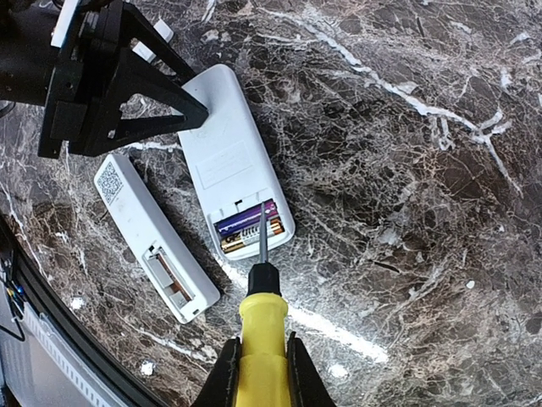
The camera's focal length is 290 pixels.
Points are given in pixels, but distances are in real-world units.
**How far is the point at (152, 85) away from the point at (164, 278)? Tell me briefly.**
It's about 14.1 cm.

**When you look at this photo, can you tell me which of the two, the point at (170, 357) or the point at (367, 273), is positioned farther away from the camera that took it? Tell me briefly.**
The more distant is the point at (170, 357).

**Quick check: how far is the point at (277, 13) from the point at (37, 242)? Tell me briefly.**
That's roughly 38.8 cm.

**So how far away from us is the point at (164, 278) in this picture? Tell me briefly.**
Close to 20.9 cm.

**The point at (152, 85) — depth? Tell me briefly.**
It's about 13.4 cm away.

